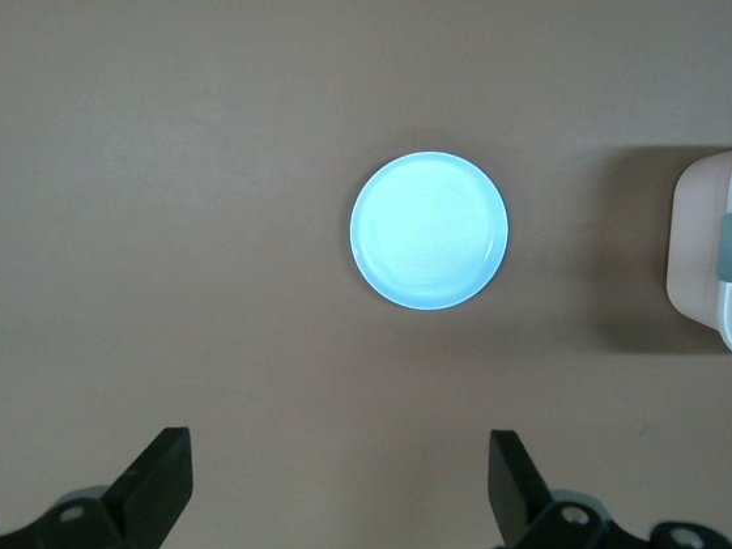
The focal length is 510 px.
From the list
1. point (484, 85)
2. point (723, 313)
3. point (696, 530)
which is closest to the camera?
point (696, 530)

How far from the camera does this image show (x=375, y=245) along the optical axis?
0.61 meters

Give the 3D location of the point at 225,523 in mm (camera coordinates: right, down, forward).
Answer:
(-184, 326, 666)

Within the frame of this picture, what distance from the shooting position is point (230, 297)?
62.3cm

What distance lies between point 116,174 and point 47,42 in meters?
0.17

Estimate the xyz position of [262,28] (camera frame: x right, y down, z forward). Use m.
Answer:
(-0.120, -0.285, 0.579)

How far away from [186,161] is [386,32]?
279 mm

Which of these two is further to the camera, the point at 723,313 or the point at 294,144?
the point at 294,144

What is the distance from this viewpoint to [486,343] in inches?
24.97

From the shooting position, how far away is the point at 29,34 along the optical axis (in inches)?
22.76

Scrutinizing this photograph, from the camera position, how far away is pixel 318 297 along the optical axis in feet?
2.05

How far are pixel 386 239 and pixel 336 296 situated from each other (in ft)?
0.30

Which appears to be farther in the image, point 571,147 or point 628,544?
point 571,147

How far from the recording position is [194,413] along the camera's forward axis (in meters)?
0.64

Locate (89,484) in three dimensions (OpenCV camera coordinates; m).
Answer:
(-0.357, 0.271, 0.656)

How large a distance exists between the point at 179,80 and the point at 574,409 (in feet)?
2.07

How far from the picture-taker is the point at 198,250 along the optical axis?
0.61 meters

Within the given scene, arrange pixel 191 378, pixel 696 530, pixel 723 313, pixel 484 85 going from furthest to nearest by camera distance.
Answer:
1. pixel 191 378
2. pixel 484 85
3. pixel 723 313
4. pixel 696 530

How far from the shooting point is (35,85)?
1.923 ft

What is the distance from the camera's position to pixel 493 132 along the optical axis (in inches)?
23.57

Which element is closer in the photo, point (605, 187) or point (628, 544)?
point (628, 544)

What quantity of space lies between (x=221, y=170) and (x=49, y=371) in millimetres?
334

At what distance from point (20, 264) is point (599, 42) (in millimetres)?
743
